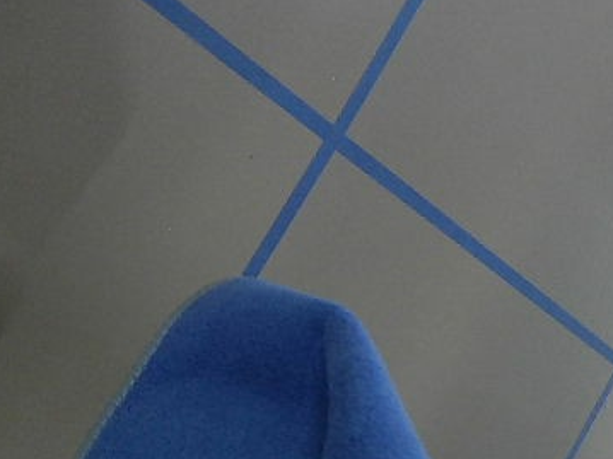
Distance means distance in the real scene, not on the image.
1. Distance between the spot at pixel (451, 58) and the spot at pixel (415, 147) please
roughly 5.6 cm
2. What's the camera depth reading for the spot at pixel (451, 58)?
Estimated at 46.4 cm.
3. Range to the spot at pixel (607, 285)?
62.9 cm.
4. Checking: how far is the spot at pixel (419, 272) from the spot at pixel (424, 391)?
Roughly 9.2 cm in a straight line.
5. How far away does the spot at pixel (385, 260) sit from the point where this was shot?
Roughly 48.2 cm from the viewpoint.
